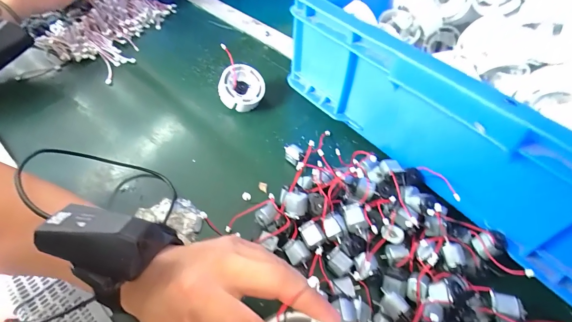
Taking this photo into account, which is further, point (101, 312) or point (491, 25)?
point (491, 25)

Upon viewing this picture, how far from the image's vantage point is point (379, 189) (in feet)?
1.006

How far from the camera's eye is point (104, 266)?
0.180 metres

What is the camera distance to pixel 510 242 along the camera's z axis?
0.262m

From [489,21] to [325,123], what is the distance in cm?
23.0

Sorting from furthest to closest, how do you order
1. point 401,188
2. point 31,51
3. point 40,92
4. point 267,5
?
point 267,5 → point 31,51 → point 40,92 → point 401,188

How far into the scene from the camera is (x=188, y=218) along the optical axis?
307mm

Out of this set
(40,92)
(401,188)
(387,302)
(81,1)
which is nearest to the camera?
(387,302)

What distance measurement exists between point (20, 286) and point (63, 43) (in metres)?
0.370

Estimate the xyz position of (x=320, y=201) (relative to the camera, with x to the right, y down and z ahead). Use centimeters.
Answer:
(3.0, 3.6, 27.4)

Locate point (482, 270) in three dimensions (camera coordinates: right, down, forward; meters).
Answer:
(0.170, 0.094, 0.267)

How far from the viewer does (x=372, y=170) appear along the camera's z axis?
1.055 feet

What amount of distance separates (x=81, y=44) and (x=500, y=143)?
0.546m

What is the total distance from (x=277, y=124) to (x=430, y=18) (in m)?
0.239

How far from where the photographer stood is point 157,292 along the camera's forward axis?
18.0 cm

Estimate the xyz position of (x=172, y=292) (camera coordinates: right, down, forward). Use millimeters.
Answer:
(-63, 73, 171)

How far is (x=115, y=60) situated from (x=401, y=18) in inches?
16.08

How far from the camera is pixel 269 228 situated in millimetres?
295

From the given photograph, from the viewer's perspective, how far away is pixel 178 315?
0.168 m

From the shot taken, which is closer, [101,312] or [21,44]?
[101,312]

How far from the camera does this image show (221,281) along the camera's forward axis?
0.573 ft

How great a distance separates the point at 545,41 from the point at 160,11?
0.550 meters

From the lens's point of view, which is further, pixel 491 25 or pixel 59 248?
pixel 491 25
